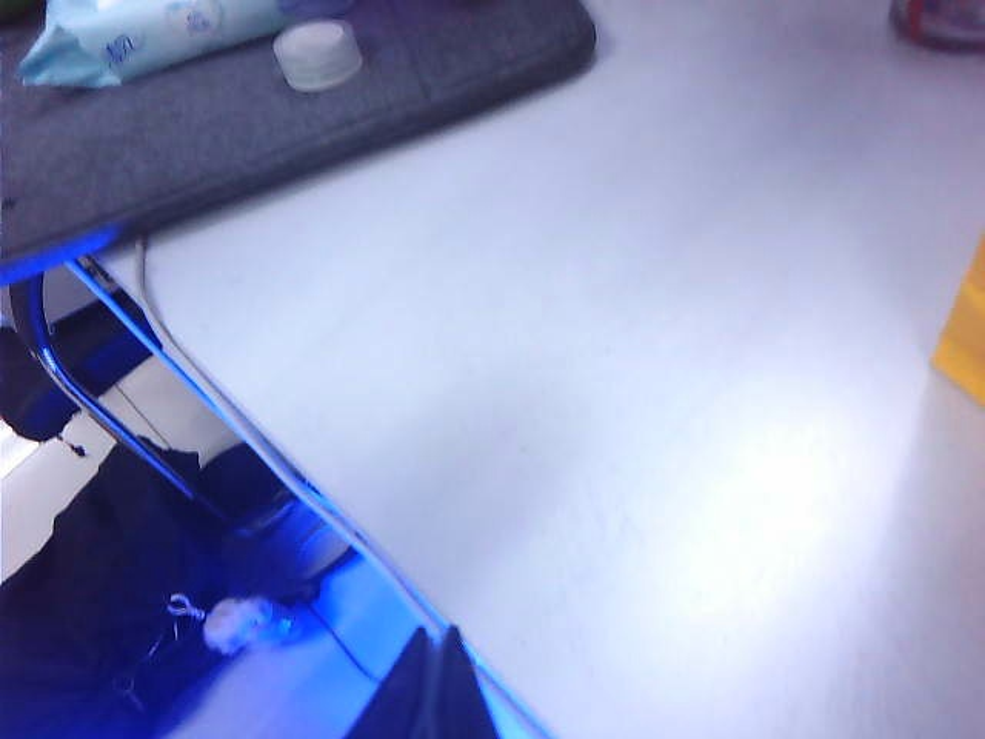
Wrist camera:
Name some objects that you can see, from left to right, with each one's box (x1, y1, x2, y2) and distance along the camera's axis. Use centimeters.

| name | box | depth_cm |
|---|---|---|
| dark grey felt mat | [0, 0, 596, 283] | 40.4 |
| light blue plastic packet | [18, 0, 352, 88] | 43.3 |
| white plush keychain | [203, 597, 299, 656] | 92.8 |
| white bottle cap | [274, 20, 362, 92] | 39.1 |

